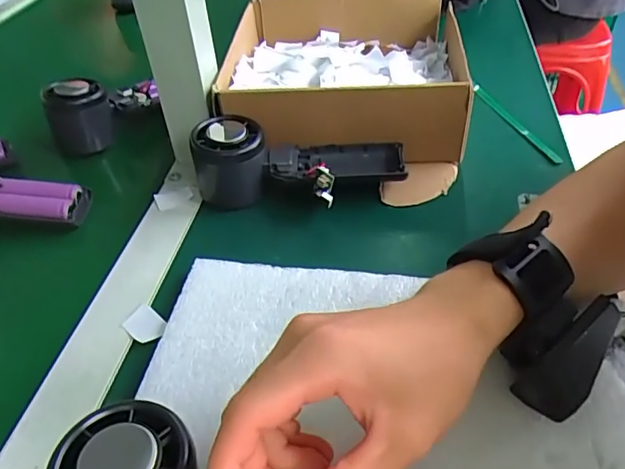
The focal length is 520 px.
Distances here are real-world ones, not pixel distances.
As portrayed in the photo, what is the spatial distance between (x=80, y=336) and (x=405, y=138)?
10.97 inches

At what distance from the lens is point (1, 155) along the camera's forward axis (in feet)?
1.53

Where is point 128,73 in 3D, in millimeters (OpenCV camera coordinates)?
(-221, -193, 623)

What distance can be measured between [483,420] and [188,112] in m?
0.31

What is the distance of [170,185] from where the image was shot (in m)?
0.44

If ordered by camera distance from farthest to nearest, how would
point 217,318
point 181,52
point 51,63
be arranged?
point 51,63 > point 181,52 > point 217,318

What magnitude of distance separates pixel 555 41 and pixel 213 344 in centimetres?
133.2

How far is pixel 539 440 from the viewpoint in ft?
0.85

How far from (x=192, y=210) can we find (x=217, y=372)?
162mm

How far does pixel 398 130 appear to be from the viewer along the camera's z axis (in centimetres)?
41.4

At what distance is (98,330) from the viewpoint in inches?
13.11

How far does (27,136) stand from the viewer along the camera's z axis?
2.260ft

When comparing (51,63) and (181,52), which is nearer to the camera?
(181,52)

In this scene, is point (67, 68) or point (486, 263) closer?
point (486, 263)

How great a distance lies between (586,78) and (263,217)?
126.6 cm

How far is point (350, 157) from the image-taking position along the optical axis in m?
0.42

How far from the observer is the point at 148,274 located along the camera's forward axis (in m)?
0.37

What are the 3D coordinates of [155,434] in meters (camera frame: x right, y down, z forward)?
(-0.064, 0.082, 0.213)

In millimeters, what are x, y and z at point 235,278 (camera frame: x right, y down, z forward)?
(-51, 29, 343)

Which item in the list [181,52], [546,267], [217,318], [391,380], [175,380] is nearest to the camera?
[391,380]

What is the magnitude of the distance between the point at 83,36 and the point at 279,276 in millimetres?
431

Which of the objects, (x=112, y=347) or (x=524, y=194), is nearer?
(x=112, y=347)

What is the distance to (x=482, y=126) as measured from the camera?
1.582 feet
